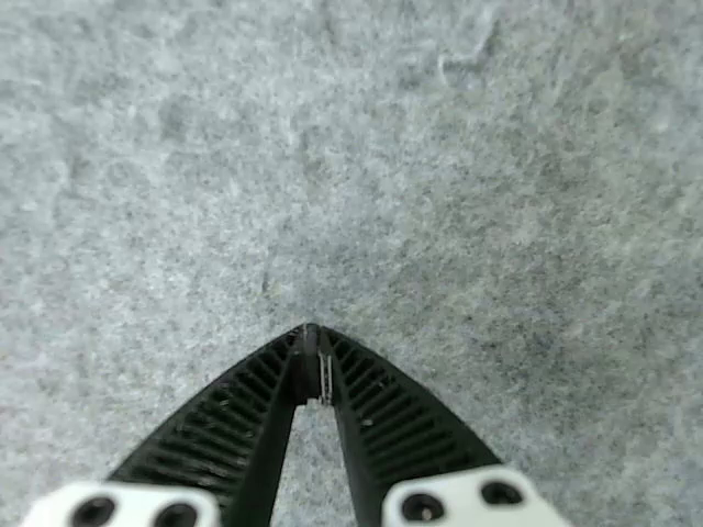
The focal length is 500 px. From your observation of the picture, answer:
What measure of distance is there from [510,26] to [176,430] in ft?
0.34

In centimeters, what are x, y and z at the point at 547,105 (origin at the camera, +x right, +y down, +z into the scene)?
(4.6, -3.4, 11.0)

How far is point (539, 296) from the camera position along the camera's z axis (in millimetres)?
121

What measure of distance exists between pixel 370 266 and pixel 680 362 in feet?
0.27

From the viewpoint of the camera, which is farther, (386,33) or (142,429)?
(142,429)

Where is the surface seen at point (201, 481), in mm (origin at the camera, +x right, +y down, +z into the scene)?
(-22, 35, 79)

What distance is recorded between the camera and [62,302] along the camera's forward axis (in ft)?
0.39

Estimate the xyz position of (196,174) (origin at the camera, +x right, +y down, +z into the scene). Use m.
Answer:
(-0.032, -0.019, 0.113)

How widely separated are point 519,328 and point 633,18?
0.07m

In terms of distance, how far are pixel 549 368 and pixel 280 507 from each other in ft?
0.26

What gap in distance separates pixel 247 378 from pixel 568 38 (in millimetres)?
99

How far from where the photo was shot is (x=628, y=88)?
110 millimetres

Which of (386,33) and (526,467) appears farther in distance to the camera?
(526,467)

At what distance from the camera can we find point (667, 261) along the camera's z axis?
11.9 centimetres

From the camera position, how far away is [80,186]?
113mm

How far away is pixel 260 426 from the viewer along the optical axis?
0.09 meters

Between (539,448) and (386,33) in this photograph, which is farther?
(539,448)

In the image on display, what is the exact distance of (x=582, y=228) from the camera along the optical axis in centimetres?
11.7

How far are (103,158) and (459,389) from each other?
3.96 inches

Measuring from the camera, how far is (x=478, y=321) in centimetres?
12.2

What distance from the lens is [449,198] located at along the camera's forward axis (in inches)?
4.52
